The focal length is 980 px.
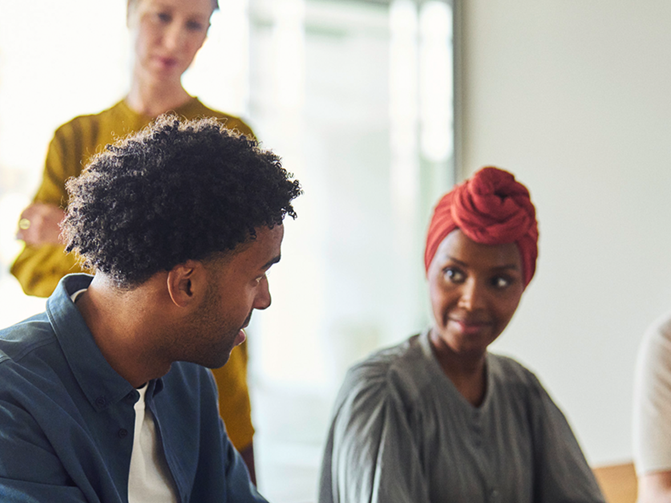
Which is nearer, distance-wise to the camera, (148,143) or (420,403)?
(148,143)

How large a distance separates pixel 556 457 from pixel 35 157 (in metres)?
4.96

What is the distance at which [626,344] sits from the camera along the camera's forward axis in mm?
4656

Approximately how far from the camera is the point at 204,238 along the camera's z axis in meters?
1.23

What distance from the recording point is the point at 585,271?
4.79 meters

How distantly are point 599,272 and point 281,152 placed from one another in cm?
240

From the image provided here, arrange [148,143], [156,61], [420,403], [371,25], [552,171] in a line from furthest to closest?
[371,25] > [552,171] > [156,61] > [420,403] > [148,143]

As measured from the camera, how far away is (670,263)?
447cm

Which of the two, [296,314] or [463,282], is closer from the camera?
[463,282]

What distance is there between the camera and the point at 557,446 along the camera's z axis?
1.88 metres

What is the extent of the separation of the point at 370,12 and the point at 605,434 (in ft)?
10.0

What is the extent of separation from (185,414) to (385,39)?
5.07m

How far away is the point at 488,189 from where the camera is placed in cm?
180

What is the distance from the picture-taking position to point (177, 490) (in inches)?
54.2

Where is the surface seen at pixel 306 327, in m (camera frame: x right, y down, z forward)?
(-0.19, 0.50, 6.45)

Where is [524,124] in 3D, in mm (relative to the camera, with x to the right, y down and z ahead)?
(943, -636, 4976)

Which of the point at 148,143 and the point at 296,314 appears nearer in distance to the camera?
the point at 148,143

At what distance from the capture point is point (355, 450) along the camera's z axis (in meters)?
1.71

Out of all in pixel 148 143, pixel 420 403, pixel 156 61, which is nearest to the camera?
pixel 148 143

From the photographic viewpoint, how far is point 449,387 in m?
1.83

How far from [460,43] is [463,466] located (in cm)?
380

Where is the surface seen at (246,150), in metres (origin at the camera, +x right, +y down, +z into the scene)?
(-0.12, -0.13, 1.30)

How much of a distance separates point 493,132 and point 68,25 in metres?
2.60
